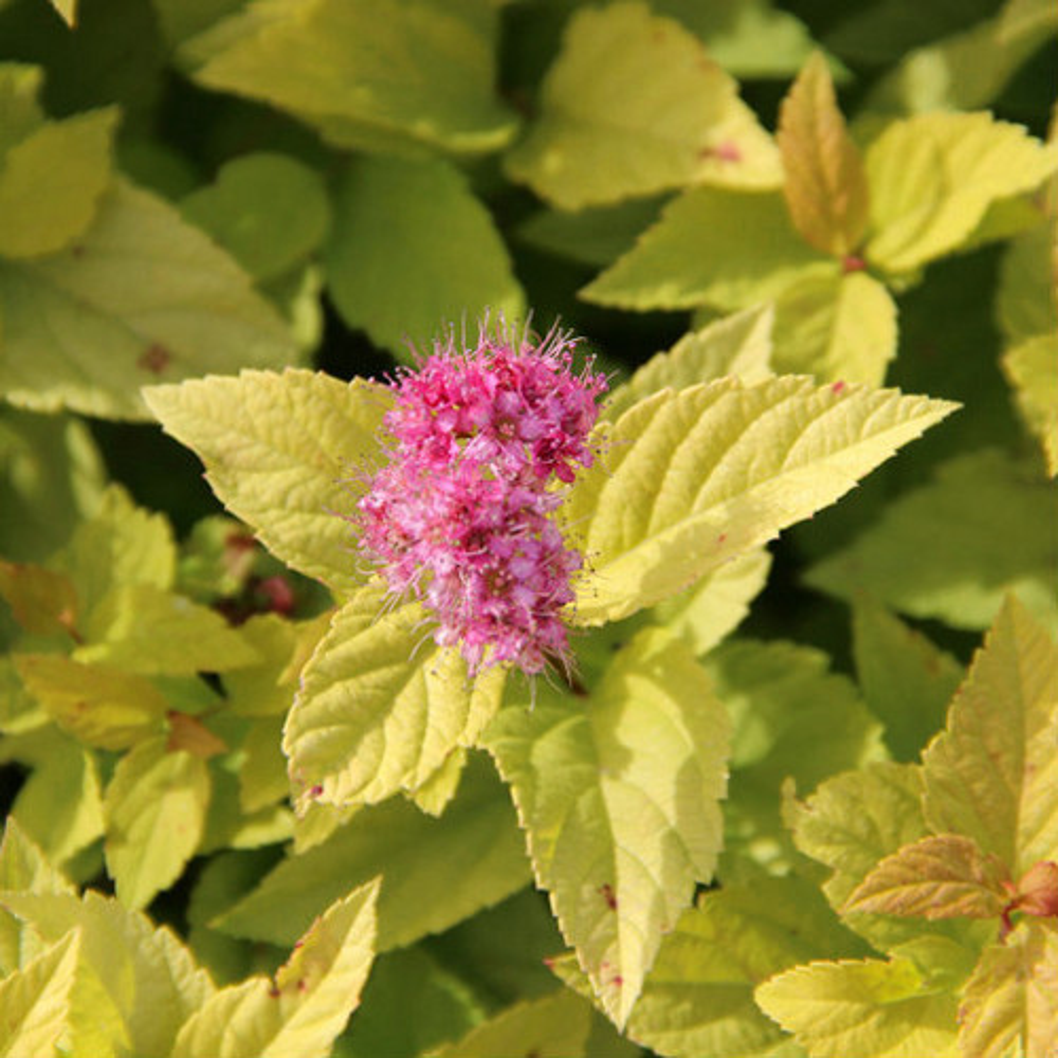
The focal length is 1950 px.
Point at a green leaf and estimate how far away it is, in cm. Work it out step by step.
Location: (623, 807)
Edges: (606, 1010), (640, 633)
Size in pixels = √((640 − 606)² + (1010 − 633)²) = 379 px
True size ≈ 3.4 cm
Depth = focal length × true size ÷ size in pixels = 1950 × 3.4 ÷ 379 = 17.5 cm
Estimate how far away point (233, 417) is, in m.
0.178
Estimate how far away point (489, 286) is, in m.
0.228
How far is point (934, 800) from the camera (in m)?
0.179
